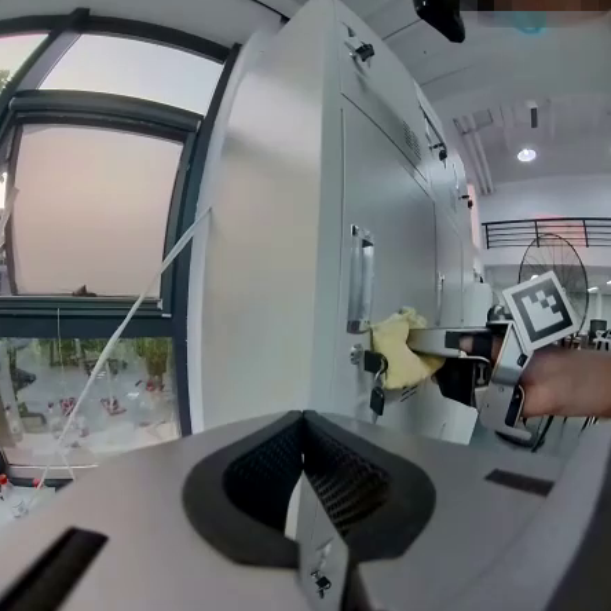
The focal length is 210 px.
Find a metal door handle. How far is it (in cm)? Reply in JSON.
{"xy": [362, 238], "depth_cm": 20.6}
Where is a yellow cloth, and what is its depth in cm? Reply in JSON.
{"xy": [408, 369], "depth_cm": 21.3}
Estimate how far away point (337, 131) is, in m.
0.178
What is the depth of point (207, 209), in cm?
48.5
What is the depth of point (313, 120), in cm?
17.3
